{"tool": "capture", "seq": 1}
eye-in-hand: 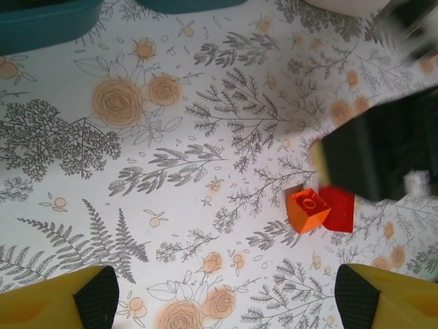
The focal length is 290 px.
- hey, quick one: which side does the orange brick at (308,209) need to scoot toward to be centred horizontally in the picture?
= left
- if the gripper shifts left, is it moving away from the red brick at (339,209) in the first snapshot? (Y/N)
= Y
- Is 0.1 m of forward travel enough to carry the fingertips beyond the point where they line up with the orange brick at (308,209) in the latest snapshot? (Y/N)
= N
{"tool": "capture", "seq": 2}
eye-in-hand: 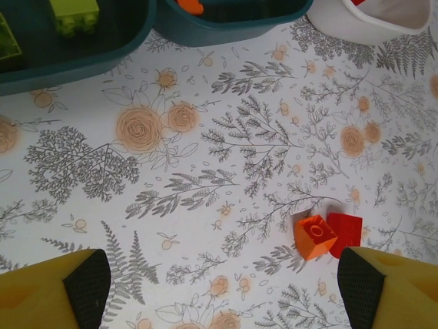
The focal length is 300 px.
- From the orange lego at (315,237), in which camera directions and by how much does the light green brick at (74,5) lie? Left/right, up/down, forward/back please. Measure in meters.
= 0.205 to the left, 0.194 up, 0.081 back
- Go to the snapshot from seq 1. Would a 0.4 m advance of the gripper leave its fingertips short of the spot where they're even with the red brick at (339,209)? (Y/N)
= N
